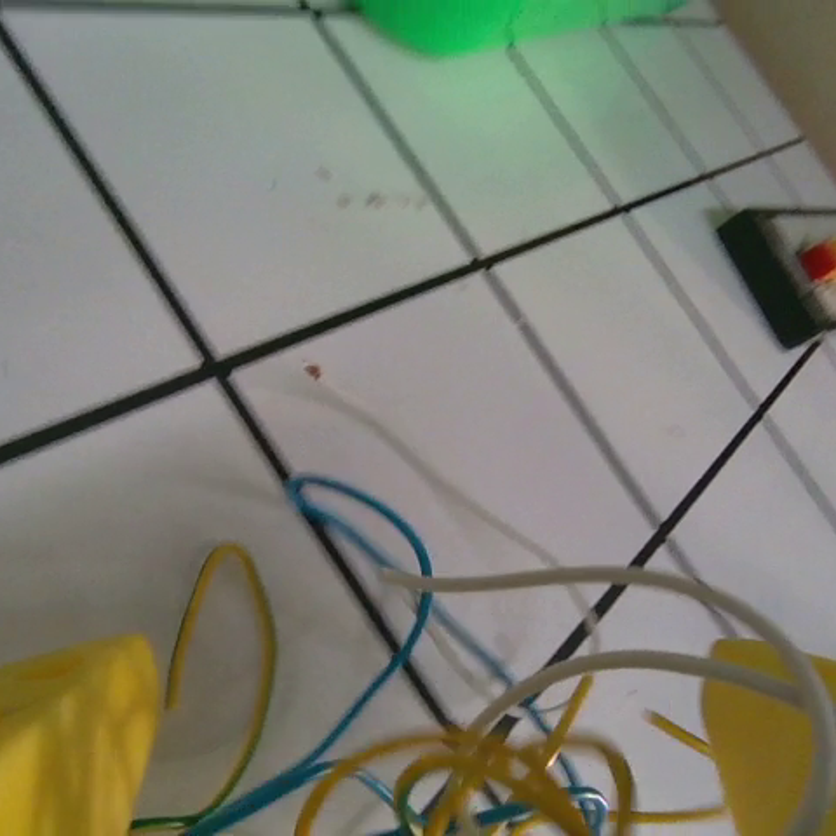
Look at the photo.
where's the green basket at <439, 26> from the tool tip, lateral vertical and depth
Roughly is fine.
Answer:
The move is 0 cm right, 9 cm up and 19 cm forward.
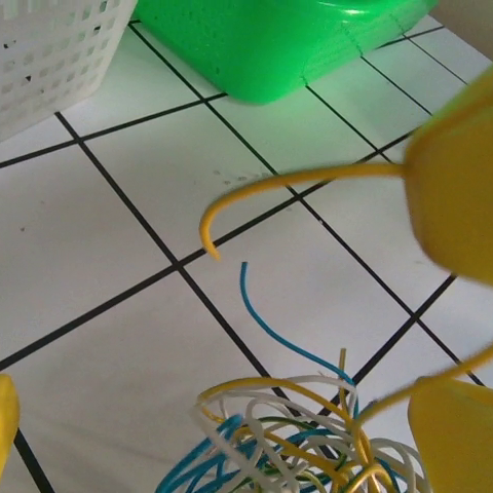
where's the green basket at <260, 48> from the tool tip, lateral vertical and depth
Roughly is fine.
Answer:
The move is 3 cm right, 7 cm up and 21 cm forward.
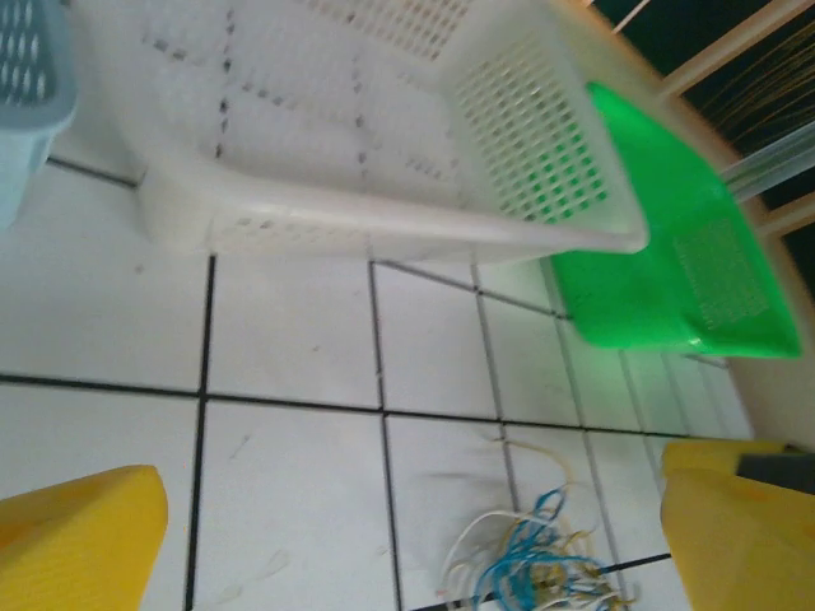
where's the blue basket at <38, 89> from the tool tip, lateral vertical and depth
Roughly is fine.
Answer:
The move is 12 cm left, 6 cm up and 10 cm forward.
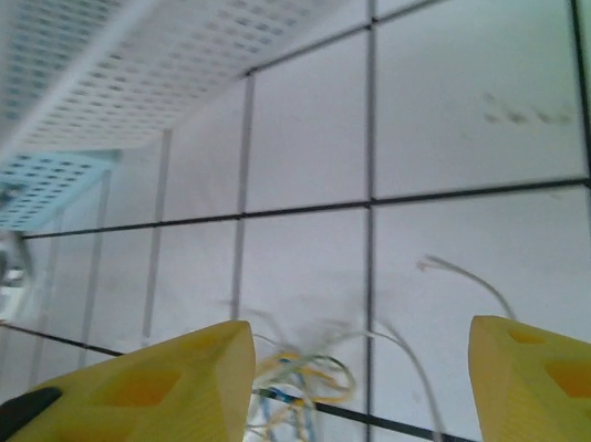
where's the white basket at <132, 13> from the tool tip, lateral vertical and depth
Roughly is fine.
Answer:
The move is 10 cm left, 5 cm up and 13 cm forward.
